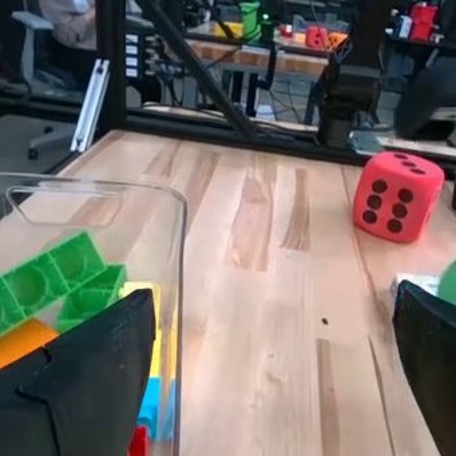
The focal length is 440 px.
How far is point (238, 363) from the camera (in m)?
0.32
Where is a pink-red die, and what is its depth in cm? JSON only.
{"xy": [401, 179], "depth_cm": 46.1}
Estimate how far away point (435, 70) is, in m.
0.22
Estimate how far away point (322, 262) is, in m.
0.45
